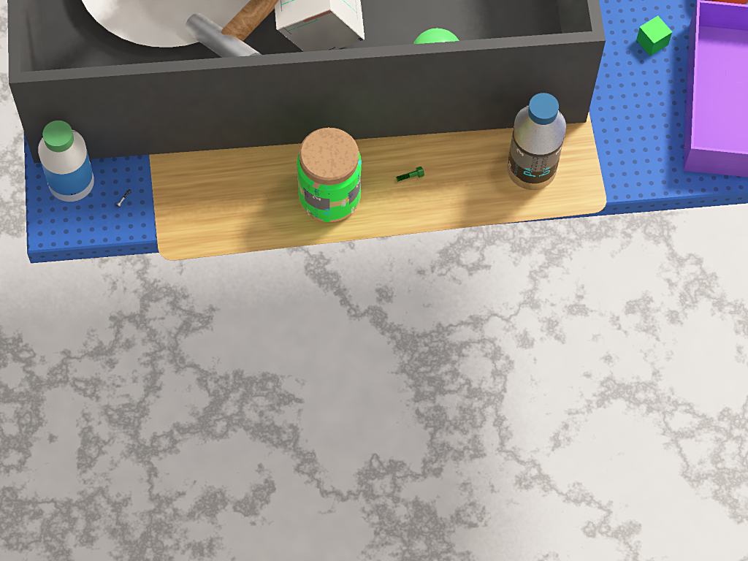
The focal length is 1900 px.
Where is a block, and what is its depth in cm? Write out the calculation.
Pixel: (654, 36)
Edge pixels: (641, 45), (666, 26)
Size in pixels = √((666 − 641)² + (45 − 26)²) = 31 px
Real size ≈ 3.4 cm
Depth = focal length × real size ÷ size in pixels = 1900 × 3.4 ÷ 31 = 208.4 cm
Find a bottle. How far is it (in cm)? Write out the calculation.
Pixel: (536, 143)
Edge pixels: (512, 136), (561, 146)
Size in pixels = √((561 − 512)² + (146 − 136)²) = 50 px
Real size ≈ 5.2 cm
Depth = focal length × real size ÷ size in pixels = 1900 × 5.2 ÷ 50 = 197.6 cm
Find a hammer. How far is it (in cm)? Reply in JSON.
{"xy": [232, 31], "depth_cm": 203.1}
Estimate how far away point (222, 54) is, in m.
2.025
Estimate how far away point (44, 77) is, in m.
1.888
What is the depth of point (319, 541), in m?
2.812
